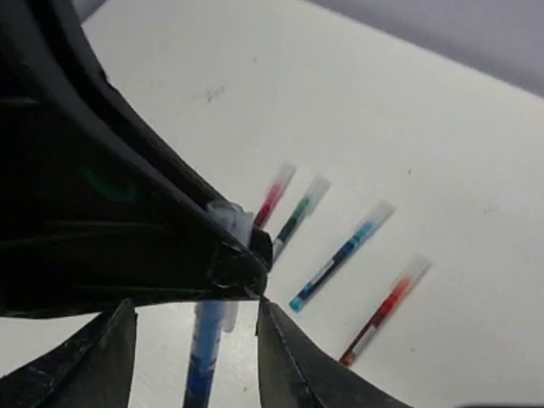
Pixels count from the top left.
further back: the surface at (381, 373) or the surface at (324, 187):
the surface at (324, 187)
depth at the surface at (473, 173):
57 centimetres
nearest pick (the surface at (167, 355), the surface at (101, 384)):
the surface at (101, 384)
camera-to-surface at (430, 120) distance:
61 centimetres
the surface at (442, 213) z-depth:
55 centimetres
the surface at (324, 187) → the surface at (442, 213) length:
12 centimetres
